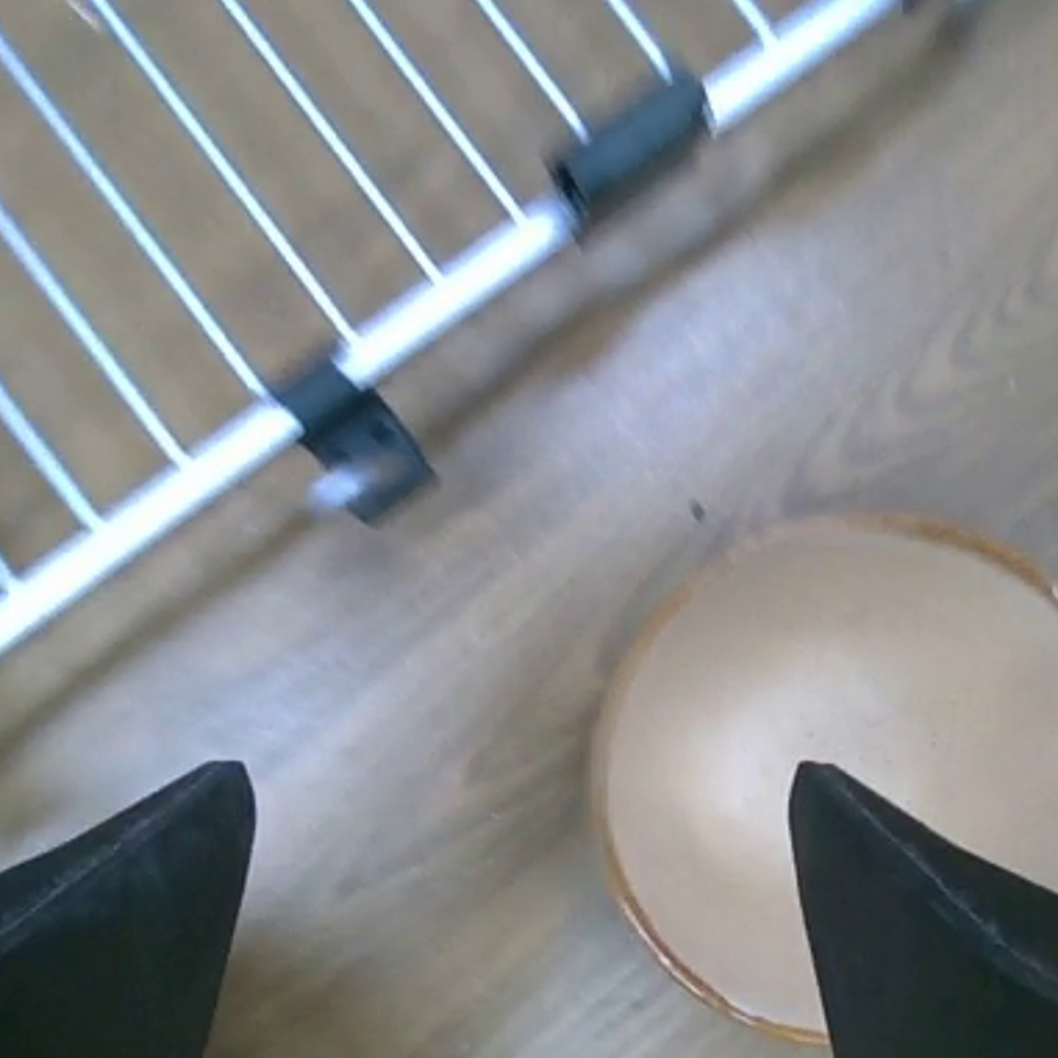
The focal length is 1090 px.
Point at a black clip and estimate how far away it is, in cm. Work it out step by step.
Location: (370, 459)
Endpoints: (294, 377), (391, 506)
Span in pixels = √((391 - 294)² + (506 - 377)²) = 161 px
Physical span ≈ 3.3 cm
Depth = focal length · physical span / span in pixels = 1090 · 3.3 / 161 = 22.3 cm
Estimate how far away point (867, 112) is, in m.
0.290
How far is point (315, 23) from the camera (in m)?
0.286
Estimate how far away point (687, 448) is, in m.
0.289
